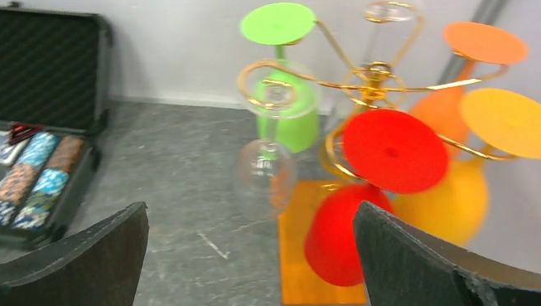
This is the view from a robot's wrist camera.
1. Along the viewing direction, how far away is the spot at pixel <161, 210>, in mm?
602 mm
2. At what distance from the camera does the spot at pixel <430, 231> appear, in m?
0.35 m
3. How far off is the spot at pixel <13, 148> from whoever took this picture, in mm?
596 mm
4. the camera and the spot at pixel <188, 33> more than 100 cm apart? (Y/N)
N
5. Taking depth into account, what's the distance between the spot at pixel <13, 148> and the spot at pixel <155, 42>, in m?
0.32 m
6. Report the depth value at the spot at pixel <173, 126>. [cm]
72 cm
